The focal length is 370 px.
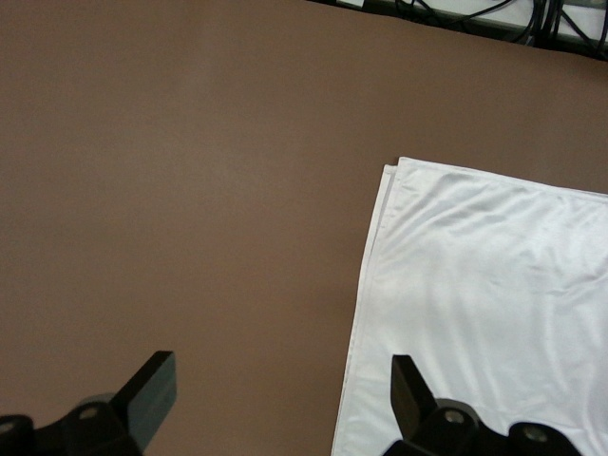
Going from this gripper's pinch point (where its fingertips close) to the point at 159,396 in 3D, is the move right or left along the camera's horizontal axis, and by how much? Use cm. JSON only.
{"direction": "left", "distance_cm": 4.4}

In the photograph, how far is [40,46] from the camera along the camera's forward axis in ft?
1.79

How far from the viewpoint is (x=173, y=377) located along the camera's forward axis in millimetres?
149

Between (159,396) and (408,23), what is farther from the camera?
(408,23)

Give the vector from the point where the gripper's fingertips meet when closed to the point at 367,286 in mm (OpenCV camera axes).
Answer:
(100, 19, 387)

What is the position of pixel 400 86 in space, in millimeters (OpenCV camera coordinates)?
(135, -210, 530)

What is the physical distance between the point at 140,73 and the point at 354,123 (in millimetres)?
327

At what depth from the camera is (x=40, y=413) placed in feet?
1.91

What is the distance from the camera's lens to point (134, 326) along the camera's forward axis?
22.35 inches

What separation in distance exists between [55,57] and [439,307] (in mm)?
684

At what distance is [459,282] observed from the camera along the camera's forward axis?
545mm

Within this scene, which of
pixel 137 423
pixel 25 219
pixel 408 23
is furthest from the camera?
pixel 25 219

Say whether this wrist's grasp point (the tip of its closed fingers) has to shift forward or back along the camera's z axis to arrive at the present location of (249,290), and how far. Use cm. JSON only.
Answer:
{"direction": "forward", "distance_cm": 39.4}

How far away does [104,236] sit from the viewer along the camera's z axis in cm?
56.0

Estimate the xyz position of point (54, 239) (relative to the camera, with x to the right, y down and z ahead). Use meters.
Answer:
(-0.389, 0.012, 0.563)

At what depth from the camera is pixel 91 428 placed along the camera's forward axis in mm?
97

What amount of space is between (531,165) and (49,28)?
73.7 cm

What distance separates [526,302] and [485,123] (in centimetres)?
27.0

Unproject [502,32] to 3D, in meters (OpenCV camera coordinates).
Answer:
(0.289, -0.296, 0.541)

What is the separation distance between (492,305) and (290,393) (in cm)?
33.4

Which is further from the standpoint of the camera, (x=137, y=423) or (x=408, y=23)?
(x=408, y=23)

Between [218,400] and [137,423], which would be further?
[218,400]

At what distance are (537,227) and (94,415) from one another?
1.933 feet

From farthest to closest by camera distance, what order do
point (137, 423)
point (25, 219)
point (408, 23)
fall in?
1. point (25, 219)
2. point (408, 23)
3. point (137, 423)

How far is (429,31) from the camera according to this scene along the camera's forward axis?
1.720 ft

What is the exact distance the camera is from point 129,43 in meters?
0.54

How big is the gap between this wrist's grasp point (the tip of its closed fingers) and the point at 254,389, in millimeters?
448
